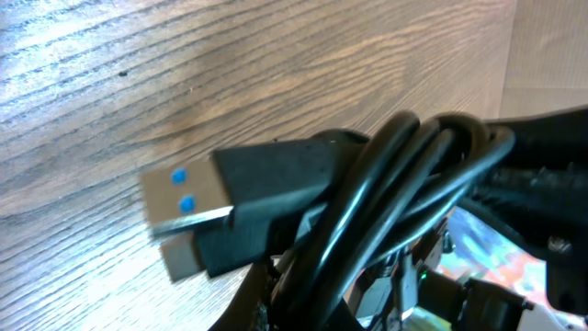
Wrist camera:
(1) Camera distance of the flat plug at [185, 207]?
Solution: 7.3 centimetres.
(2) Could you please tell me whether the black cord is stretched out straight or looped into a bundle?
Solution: Looped into a bundle
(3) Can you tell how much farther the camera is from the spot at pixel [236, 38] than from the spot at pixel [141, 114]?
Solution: 2.9 centimetres.
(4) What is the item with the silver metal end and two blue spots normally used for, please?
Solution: It is normally used to plug into a device or charger to carry power or data.
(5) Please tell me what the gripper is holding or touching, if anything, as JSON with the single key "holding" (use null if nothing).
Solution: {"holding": "black cable"}
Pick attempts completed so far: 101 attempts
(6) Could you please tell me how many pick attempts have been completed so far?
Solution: So far, 101 pick attempts have been completed.
